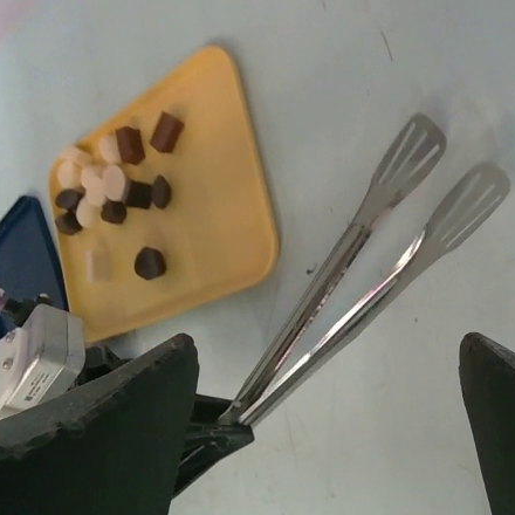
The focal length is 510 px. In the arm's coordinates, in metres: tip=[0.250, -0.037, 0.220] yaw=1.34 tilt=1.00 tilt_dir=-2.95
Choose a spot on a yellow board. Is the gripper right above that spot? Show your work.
Yellow board: pixel (212, 233)
Where the gripper would land: (511, 303)
Offset right in the image ~ -0.266 m
Offset up in the image ~ 0.062 m
Image right, in the arm's axes = (cos(yaw), sin(yaw)) = (cos(1.34), sin(1.34)) = (0.229, 0.973)
Image up, in the arm's axes = (-sin(yaw), cos(yaw)) = (-0.973, 0.229)
Move = offset right * image right + offset up * image up = -0.266 * (0.229, 0.973) + 0.062 * (-0.973, 0.229) = (-0.121, -0.245) m
New position = tip + move = (0.250, -0.037) + (-0.121, -0.245) = (0.129, -0.282) m
Distance to move = sqrt((-0.121)**2 + (-0.245)**2) = 0.273 m
Lined up (within 0.02 m)? 0.273 >= 0.02, so no
